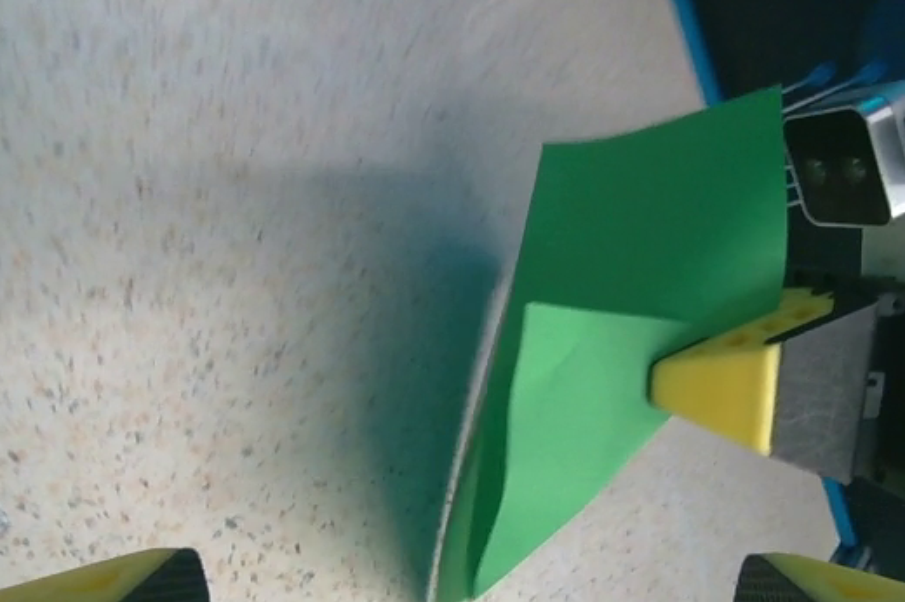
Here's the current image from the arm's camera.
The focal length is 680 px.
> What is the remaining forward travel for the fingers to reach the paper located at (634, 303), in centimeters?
About 14.2 cm.
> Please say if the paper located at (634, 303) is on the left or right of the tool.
Right.
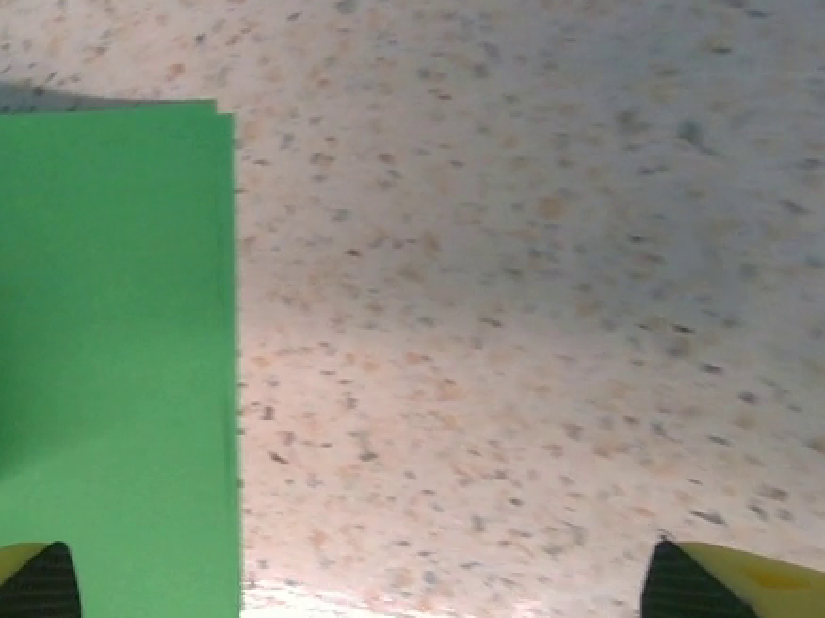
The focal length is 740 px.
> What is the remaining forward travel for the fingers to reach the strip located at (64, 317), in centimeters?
About 9.3 cm.
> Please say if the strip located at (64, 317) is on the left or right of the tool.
Left.
